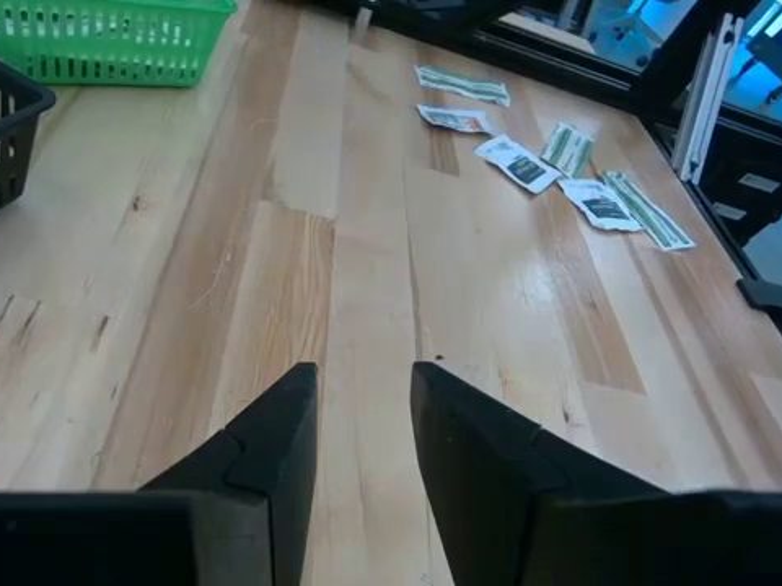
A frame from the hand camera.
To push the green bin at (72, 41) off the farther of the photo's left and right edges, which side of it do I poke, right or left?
left
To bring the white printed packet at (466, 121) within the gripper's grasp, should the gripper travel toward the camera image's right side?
yes
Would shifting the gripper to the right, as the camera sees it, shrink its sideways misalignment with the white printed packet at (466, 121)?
yes
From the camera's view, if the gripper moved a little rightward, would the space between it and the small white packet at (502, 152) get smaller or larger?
smaller
